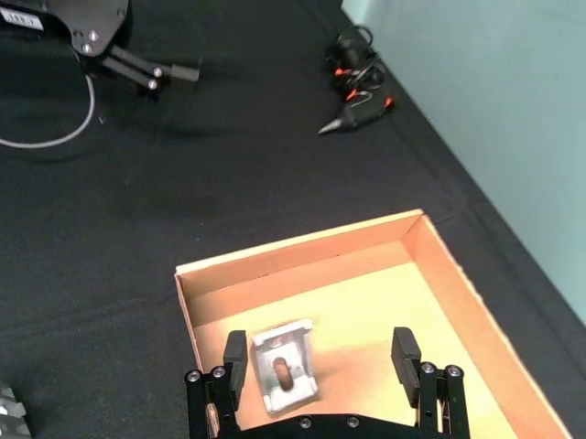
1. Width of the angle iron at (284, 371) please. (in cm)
~3.5 centimeters.
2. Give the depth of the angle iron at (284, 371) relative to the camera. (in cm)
~22.6 centimeters.
